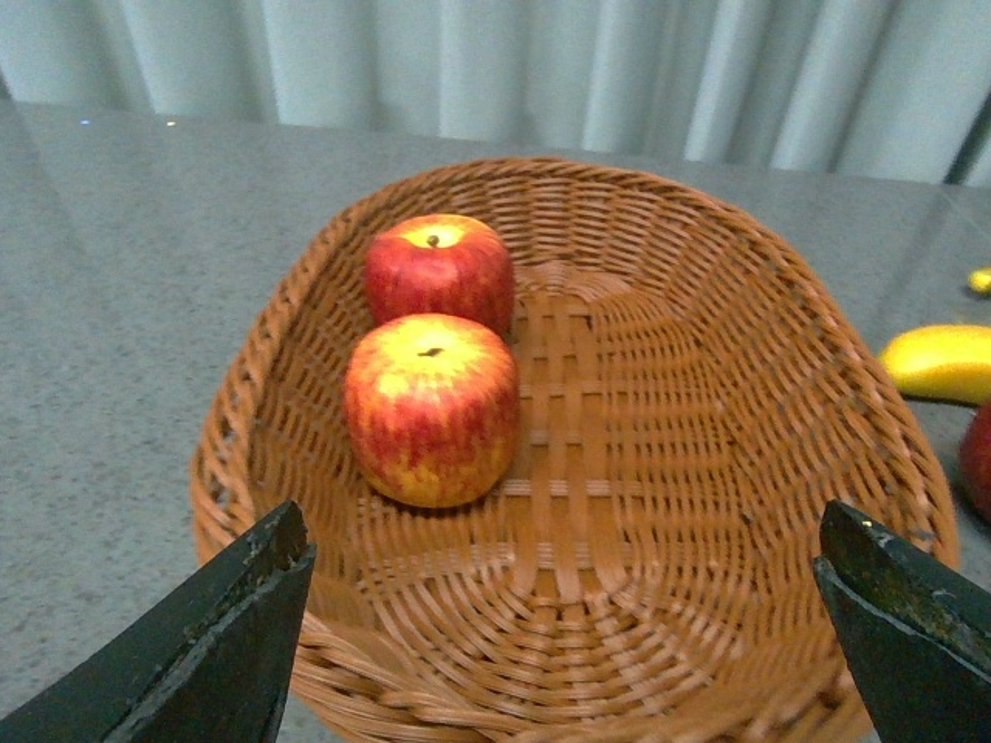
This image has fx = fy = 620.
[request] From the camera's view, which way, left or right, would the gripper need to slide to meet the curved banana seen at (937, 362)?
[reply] right
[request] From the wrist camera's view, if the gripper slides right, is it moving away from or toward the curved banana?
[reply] toward
